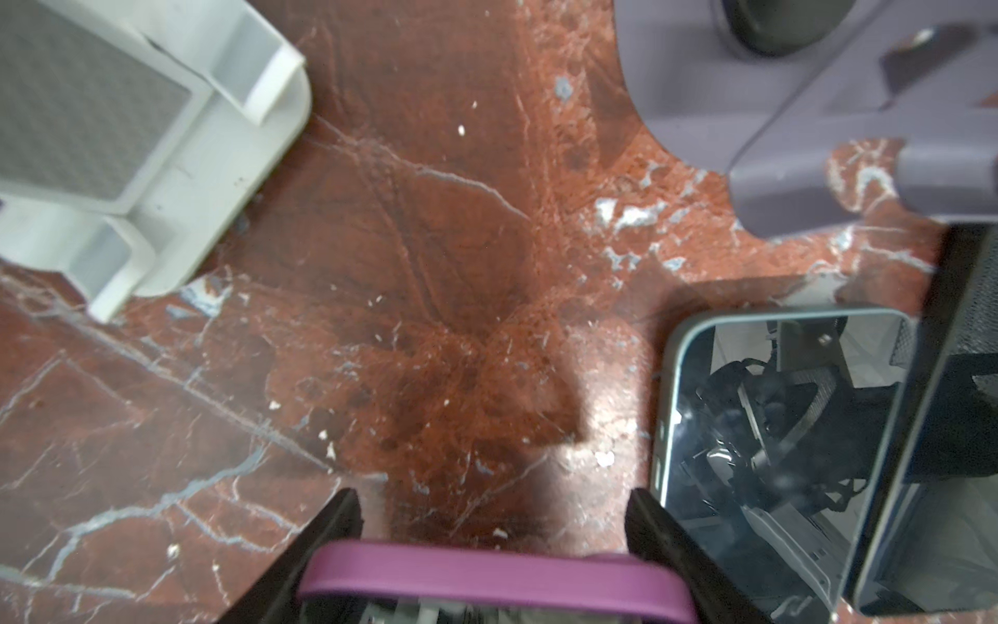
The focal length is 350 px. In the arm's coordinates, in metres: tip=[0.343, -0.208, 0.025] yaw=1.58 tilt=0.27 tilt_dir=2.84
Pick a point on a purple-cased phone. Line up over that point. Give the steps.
Purple-cased phone: at (494, 575)
Spot straight below the gripper: (489, 470)
Gap right in the image ≈ -0.003 m
Gap up in the image ≈ 0.017 m (measured parallel to the ground, though from here the point appears below the landing spot)
Image right, in the arm's axes = (cos(yaw), sin(yaw)) = (cos(1.58), sin(1.58)) = (-0.009, 1.000)
Image up, in the arm's axes = (-sin(yaw), cos(yaw)) = (-1.000, -0.009)
Move = gap right * image right + gap up * image up = -0.003 * (-0.009, 1.000) + 0.017 * (-1.000, -0.009) = (-0.017, -0.003) m
New position = tip + move = (0.343, -0.208) + (-0.017, -0.003) = (0.326, -0.211) m
Length of the move = sqrt((-0.017)^2 + (-0.003)^2) = 0.017 m
Lined up before moving (within 0.02 m)? 0.017 < 0.02, so yes
